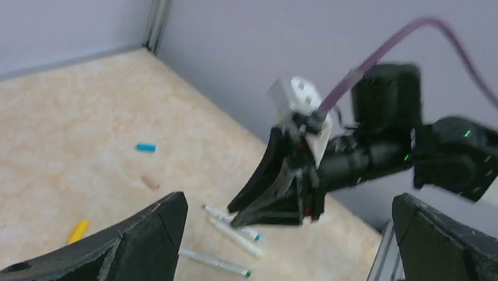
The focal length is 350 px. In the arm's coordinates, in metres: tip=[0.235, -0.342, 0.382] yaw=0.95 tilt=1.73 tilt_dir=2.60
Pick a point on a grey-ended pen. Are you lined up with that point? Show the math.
Grey-ended pen: pixel (200, 257)
Where the gripper would land if lowered vertically: below the image
Offset right in the image ≈ 0.013 m
Offset up in the image ≈ 0.206 m
Image right, in the arm's axes = (cos(yaw), sin(yaw)) = (cos(0.95), sin(0.95)) = (0.582, 0.813)
Image up, in the arm's axes = (-sin(yaw), cos(yaw)) = (-0.813, 0.582)
Move = offset right · image right + offset up · image up = 0.013 · (0.582, 0.813) + 0.206 · (-0.813, 0.582) = (-0.160, 0.130) m
Target = tip + move = (0.235, -0.342) + (-0.160, 0.130) = (0.075, -0.212) m
Length of the move = √((-0.160)² + 0.130²) = 0.206 m
Lined up (within 0.02 m)? 0.206 ≥ 0.02, so no
